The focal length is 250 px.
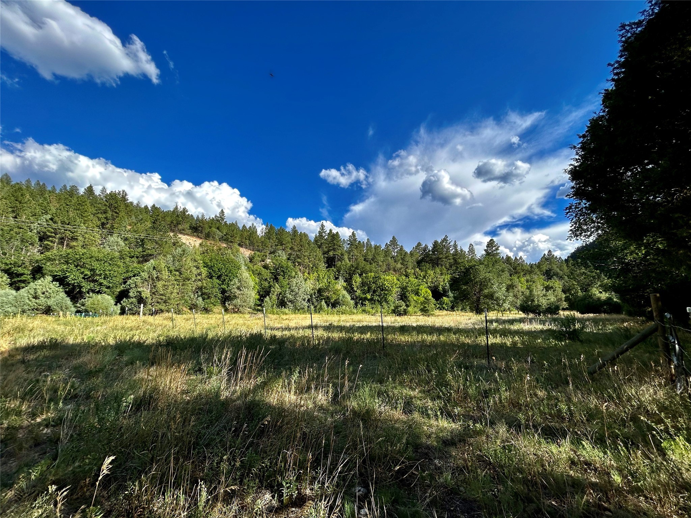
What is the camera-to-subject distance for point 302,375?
5.70 metres

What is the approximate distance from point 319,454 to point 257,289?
194ft

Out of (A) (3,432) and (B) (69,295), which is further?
(B) (69,295)

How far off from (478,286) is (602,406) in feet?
158

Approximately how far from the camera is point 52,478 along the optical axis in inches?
89.5

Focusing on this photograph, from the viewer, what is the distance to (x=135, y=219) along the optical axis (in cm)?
6769

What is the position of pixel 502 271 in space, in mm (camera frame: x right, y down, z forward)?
(39723, 3285, 62781)

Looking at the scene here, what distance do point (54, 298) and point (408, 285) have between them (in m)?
58.9

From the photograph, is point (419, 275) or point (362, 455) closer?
point (362, 455)

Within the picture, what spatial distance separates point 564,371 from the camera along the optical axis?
575 centimetres

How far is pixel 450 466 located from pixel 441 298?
63520mm

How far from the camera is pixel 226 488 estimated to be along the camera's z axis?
2.39 meters

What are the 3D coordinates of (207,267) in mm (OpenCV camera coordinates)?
(-30139, 1881, 54281)

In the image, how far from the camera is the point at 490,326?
55.1ft

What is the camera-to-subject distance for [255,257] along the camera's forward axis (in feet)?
235

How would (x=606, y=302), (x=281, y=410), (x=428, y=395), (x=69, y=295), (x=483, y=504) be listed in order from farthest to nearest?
(x=69, y=295), (x=606, y=302), (x=428, y=395), (x=281, y=410), (x=483, y=504)

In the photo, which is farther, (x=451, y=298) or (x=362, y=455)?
(x=451, y=298)

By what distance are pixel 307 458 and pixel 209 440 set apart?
50.7 inches

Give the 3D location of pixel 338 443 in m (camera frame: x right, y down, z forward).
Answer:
(-0.09, 2.40, 3.22)

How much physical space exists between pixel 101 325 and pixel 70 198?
69.5 metres

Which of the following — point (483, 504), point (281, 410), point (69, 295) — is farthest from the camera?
point (69, 295)

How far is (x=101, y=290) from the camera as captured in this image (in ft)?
130

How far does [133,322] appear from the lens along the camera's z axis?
16875mm
